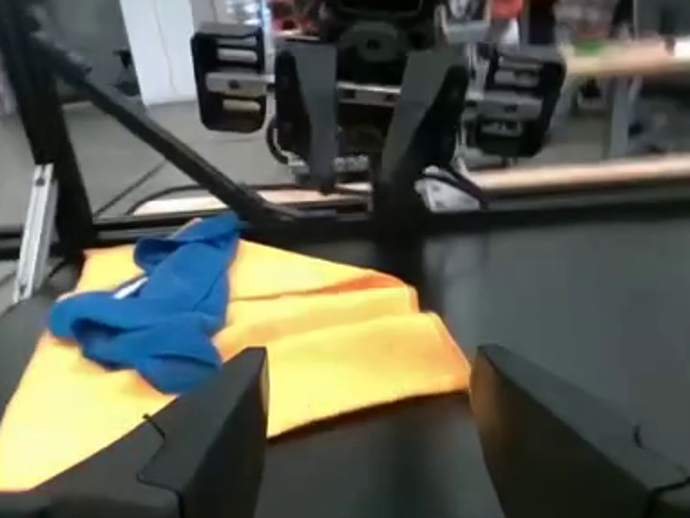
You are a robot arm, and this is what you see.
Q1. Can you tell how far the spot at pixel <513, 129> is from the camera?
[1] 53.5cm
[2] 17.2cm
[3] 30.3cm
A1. 3

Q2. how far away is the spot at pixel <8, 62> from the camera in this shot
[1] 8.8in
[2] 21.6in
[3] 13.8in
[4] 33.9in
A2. 2

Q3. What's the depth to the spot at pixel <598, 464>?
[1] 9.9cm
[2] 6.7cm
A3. 2

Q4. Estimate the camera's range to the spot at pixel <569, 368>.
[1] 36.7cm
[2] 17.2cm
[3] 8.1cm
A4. 1

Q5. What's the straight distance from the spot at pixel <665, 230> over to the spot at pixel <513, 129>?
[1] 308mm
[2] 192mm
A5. 1

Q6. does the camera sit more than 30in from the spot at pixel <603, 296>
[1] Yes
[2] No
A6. 2

